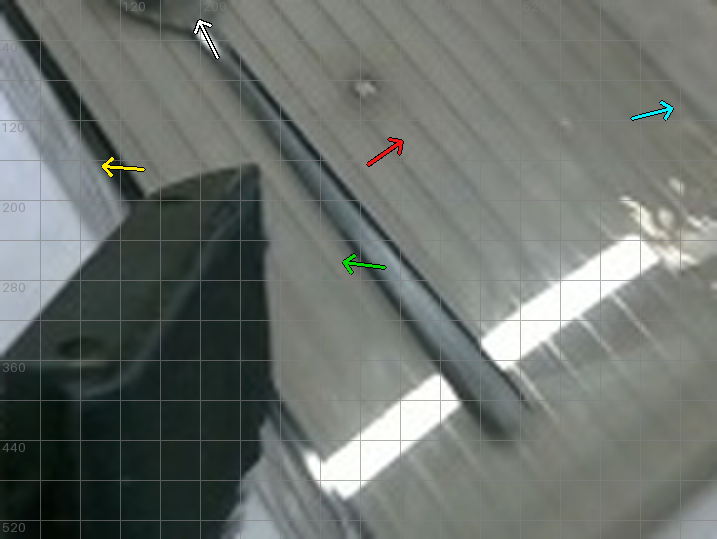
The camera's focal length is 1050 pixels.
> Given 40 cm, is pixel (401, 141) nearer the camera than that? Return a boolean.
true
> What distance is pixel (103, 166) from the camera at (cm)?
17.5 cm
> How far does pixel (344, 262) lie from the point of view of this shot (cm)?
24.7 cm
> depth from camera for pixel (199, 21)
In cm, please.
27.9 cm
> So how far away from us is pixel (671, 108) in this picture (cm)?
27.0 cm
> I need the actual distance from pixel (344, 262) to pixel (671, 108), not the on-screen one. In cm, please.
9.9 cm
